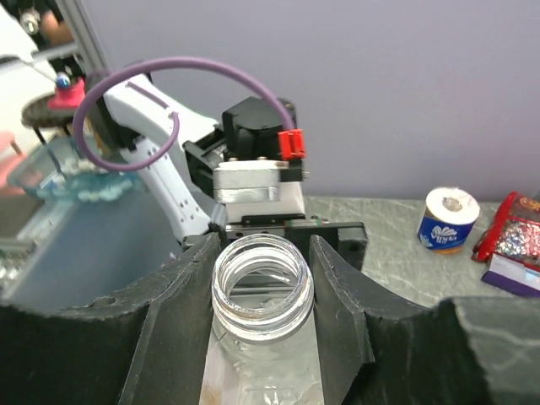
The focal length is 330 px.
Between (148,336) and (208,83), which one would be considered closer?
(148,336)

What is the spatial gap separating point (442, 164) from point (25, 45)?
1.080 meters

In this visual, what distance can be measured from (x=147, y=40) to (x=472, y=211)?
0.753 metres

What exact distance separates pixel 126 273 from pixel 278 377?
429 millimetres

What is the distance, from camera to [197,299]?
4.15 inches

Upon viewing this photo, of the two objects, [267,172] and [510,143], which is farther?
[510,143]

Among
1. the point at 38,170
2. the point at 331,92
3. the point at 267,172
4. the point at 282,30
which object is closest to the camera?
the point at 267,172

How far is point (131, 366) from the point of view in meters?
0.062

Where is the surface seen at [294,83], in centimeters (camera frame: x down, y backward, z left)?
(-24.8, -70.5, -3.8)

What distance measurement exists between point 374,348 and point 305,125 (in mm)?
748

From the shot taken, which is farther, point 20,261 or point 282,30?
point 20,261

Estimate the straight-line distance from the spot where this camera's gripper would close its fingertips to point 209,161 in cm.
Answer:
22.5

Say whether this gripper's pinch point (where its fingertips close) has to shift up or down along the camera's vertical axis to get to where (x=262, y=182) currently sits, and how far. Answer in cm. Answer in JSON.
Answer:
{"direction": "up", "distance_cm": 3.0}

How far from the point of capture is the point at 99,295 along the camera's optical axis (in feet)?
2.341

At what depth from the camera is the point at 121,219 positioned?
0.873 meters

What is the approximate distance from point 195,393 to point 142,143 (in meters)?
0.485

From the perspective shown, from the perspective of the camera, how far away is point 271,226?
0.253m

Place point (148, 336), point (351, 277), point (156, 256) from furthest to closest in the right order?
1. point (156, 256)
2. point (351, 277)
3. point (148, 336)

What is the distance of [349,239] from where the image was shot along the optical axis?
0.239 metres

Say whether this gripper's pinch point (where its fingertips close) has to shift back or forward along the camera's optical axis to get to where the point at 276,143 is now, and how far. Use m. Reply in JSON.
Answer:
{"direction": "forward", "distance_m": 0.137}

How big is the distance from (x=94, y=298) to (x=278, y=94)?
0.593m

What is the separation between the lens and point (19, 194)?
0.984 m

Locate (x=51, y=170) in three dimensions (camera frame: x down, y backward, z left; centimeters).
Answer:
(-9.8, -104.6, 71.7)

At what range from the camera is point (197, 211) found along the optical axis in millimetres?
607

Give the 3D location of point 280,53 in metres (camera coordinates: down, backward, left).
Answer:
(-0.295, -0.663, -0.008)

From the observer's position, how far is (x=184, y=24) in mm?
644

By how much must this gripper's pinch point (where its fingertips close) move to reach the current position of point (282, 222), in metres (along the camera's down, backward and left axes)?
(-0.002, -0.104, -0.010)
